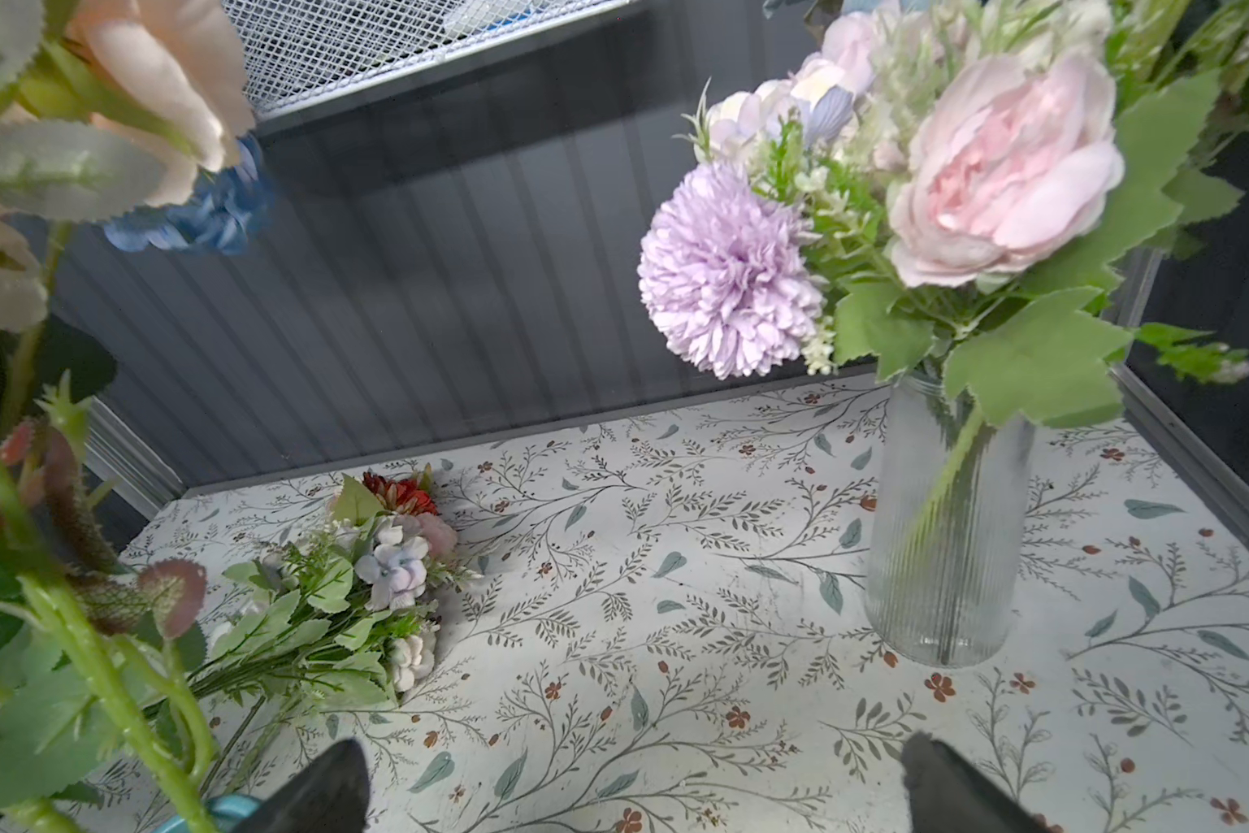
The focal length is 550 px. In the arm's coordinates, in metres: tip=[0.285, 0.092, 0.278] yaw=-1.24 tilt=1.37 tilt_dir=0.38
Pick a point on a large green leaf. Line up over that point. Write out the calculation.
Large green leaf: at (1160, 123)
Where the gripper would land: below the image
Offset right in the image: about 0.148 m
Offset up in the image: about 0.114 m
Image right, in the arm's axes = (cos(yaw), sin(yaw)) = (cos(-1.24), sin(-1.24)) = (0.325, -0.946)
Image up, in the arm's axes = (-sin(yaw), cos(yaw)) = (0.946, 0.325)
Move = offset right * image right + offset up * image up = 0.148 * (0.325, -0.946) + 0.114 * (0.946, 0.325) = (0.156, -0.103) m
New position = tip + move = (0.285, 0.092) + (0.156, -0.103) = (0.441, -0.011) m
Length of the move = sqrt(0.156^2 + (-0.103)^2) = 0.187 m
Already lined up (within 0.02 m)? 0.187 >= 0.02, so no
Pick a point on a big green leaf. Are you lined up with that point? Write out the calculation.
Big green leaf: at (1029, 367)
Where the gripper would land: below the image
Offset right in the image: about 0.119 m
Offset up in the image: about 0.100 m
Image right, in the arm's axes = (cos(yaw), sin(yaw)) = (cos(-1.24), sin(-1.24)) = (0.325, -0.946)
Image up, in the arm's axes = (-sin(yaw), cos(yaw)) = (0.946, 0.325)
Move = offset right * image right + offset up * image up = 0.119 * (0.325, -0.946) + 0.100 * (0.946, 0.325) = (0.133, -0.080) m
New position = tip + move = (0.285, 0.092) + (0.133, -0.080) = (0.418, 0.012) m
Length of the move = sqrt(0.133^2 + (-0.080)^2) = 0.155 m
Lined up (within 0.02 m)? 0.155 >= 0.02, so no
